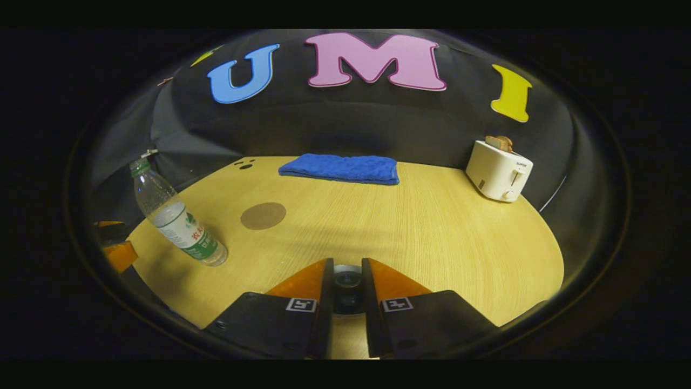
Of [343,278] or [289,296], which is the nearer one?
[289,296]

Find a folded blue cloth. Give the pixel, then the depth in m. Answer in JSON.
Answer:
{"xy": [339, 168], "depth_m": 0.466}

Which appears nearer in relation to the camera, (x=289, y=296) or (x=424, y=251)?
(x=289, y=296)

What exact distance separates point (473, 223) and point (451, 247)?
0.387ft

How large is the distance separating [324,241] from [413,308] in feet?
0.682

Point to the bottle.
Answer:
(178, 224)

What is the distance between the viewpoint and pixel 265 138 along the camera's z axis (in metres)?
0.522

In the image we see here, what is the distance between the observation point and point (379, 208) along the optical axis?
12.95 inches

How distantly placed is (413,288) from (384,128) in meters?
0.479

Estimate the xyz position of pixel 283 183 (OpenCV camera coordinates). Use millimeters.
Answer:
(-165, -71, 409)

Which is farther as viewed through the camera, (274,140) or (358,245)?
(274,140)

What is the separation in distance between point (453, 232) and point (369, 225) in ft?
0.563

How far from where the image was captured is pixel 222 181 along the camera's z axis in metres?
0.424

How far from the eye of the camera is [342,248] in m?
0.244

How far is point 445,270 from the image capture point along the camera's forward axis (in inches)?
7.70

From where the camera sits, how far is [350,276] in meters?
0.121

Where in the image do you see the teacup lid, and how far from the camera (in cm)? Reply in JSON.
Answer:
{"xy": [347, 279], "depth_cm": 11.8}

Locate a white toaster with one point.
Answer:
(500, 170)

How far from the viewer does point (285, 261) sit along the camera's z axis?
8.52 inches

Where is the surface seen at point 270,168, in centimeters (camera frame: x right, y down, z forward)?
(-25.4, -14.7, 49.0)

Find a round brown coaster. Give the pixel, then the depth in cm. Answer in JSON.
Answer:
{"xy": [262, 215], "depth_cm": 30.1}

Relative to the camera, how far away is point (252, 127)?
477mm
